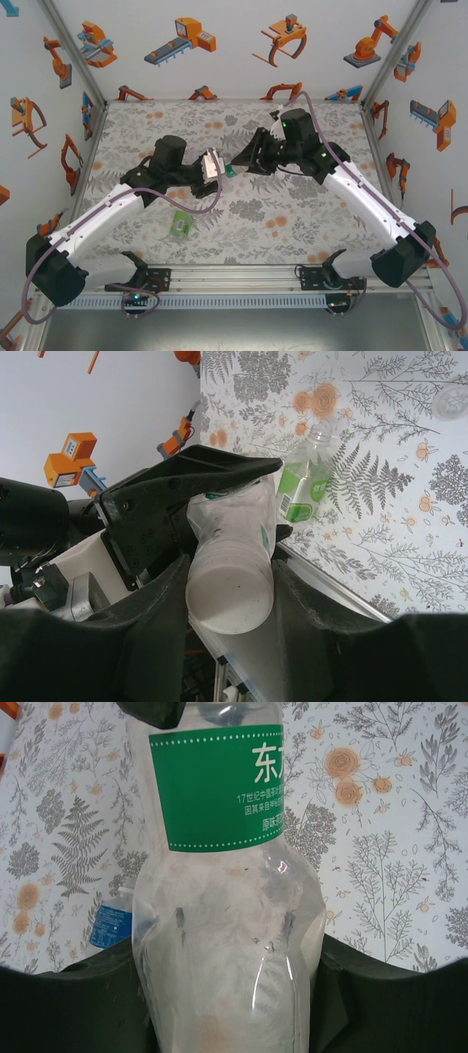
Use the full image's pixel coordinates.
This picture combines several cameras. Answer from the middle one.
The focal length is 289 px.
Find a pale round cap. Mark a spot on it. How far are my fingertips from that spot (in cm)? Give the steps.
Where the fingertips would meet: pixel (232, 562), depth ~ 14.9 cm
Pale round cap: pixel (448, 401), depth ~ 28.5 cm
Ahead = object depth - fingertip depth = 28.5 - 14.9 = 13.6 cm
Right of the fingertips ~ 21.5 cm
Down from the fingertips ~ -14.3 cm
Distance = sqrt(ahead**2 + right**2 + down**2) = sqrt(13.6**2 + 21.5**2 + (-14.3)**2) = 29.2 cm
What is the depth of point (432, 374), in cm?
29.1
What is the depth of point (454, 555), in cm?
31.1
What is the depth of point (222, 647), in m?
0.877
